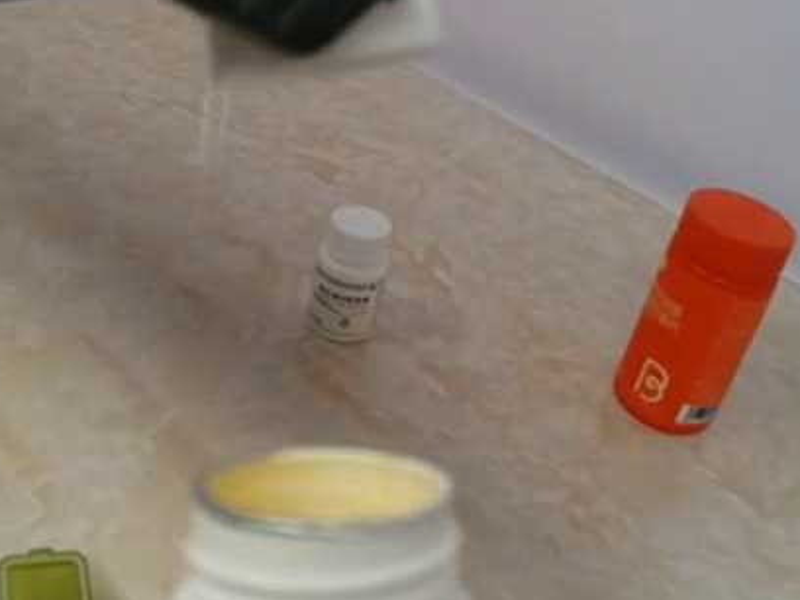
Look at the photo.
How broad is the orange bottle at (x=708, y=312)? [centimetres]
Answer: 5.2cm
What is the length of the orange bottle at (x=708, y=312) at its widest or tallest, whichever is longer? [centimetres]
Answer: 11.7cm
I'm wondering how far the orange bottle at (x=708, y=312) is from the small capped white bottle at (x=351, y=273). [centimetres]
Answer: 16.0cm
